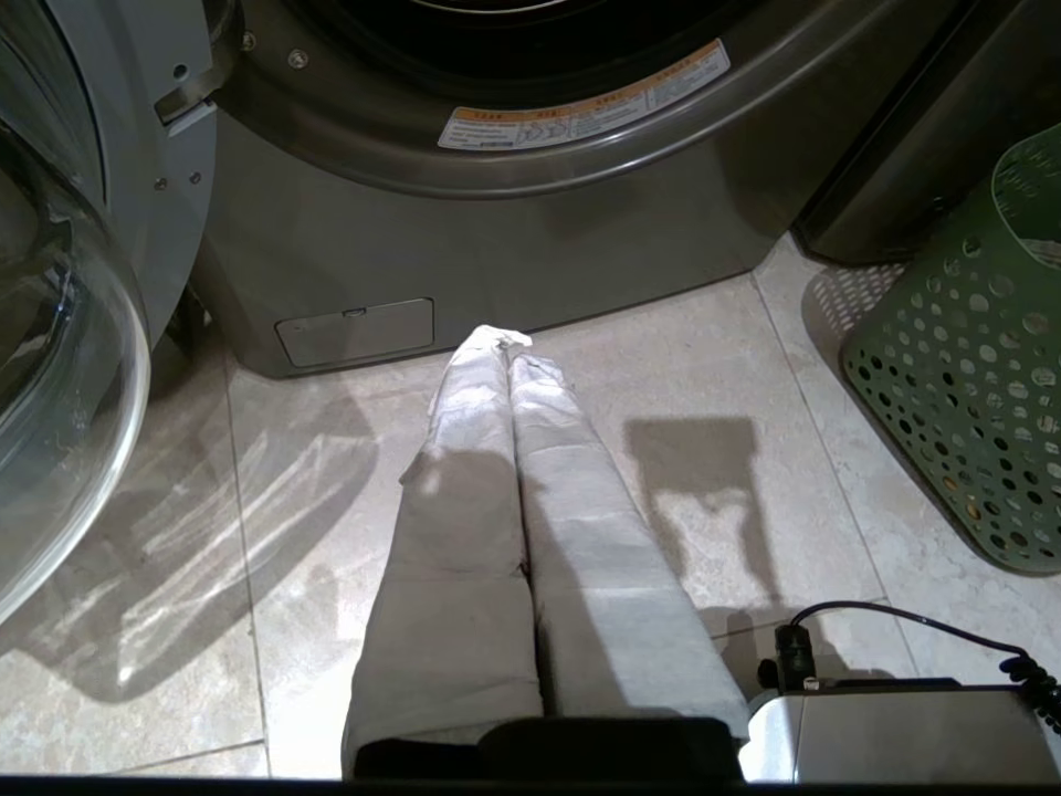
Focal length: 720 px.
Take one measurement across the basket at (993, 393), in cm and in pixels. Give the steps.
Physical span ≈ 39.4 cm
Edge pixels: (993, 171), (993, 562)
Apparent span = 562 - 171 = 391 px
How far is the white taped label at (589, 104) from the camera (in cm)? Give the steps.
Physical span ≈ 23.7 cm
Edge pixels: (438, 144), (727, 69)
Apparent span = √((727 - 438)² + (144 - 69)²) = 299 px
Depth = focal length · physical span / apparent span = 720 · 23.7 / 299 = 57.1 cm
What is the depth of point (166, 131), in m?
0.366
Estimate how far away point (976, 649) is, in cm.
72.5
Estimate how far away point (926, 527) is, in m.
0.775
